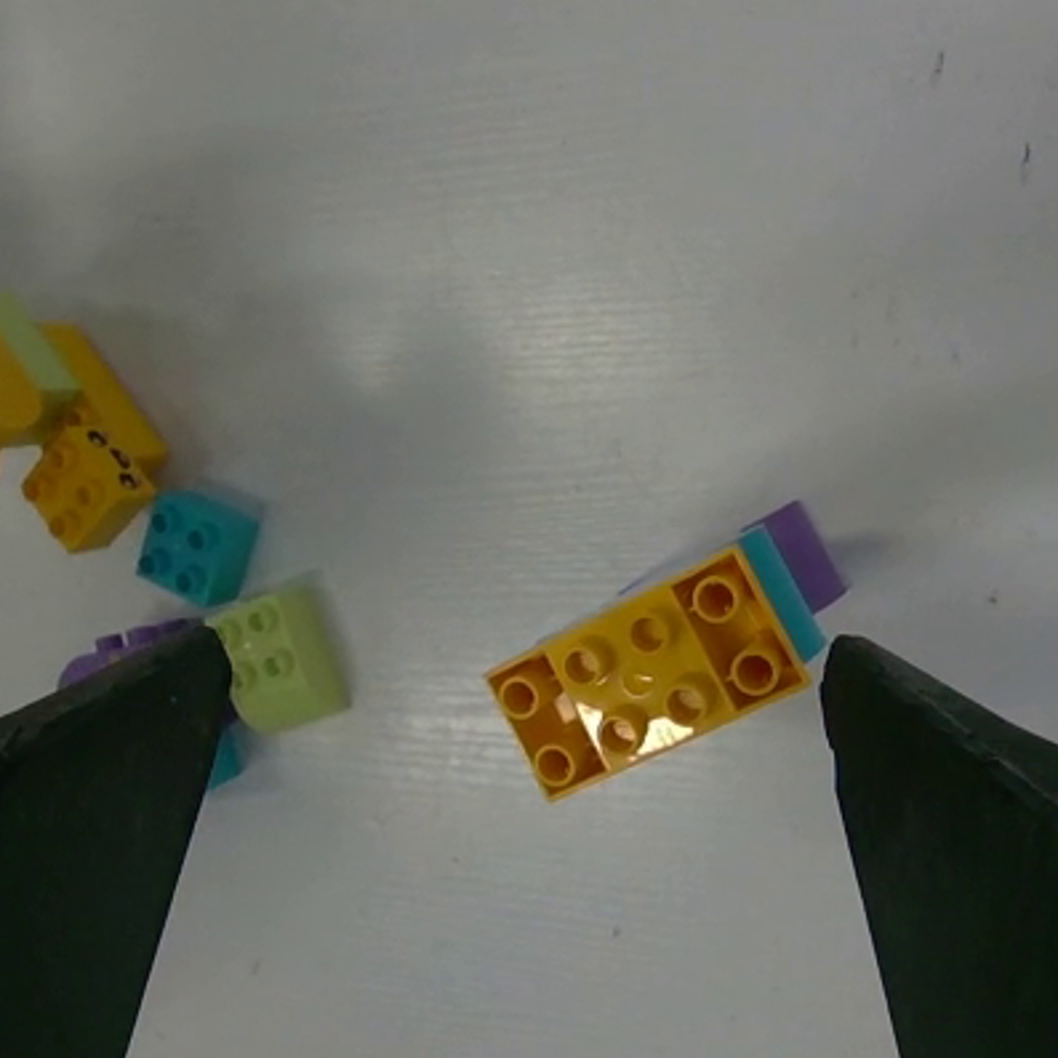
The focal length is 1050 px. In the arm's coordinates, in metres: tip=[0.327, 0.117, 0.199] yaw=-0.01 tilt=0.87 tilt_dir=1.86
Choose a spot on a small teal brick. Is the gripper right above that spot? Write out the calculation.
Small teal brick: pixel (195, 552)
Going straight down, the gripper lands at: (647, 598)
Gap right in the picture ~ -0.184 m
Gap up in the picture ~ -0.003 m
Picture right, in the arm's axes = (cos(yaw), sin(yaw)) = (cos(-0.01), sin(-0.01)) = (1.000, -0.010)
Picture up, in the arm's axes = (-sin(yaw), cos(yaw)) = (0.010, 1.000)
Move = gap right * picture right + gap up * picture up = -0.184 * (1.000, -0.010) + (-0.003) * (0.010, 1.000) = (-0.184, -0.001) m
Goal = tip + move = (0.327, 0.117) + (-0.184, -0.001) = (0.143, 0.116) m
Length of the move = sqrt((-0.184)**2 + (-0.001)**2) = 0.184 m
Lined up (within 0.02 m)? 0.184 >= 0.02, so no
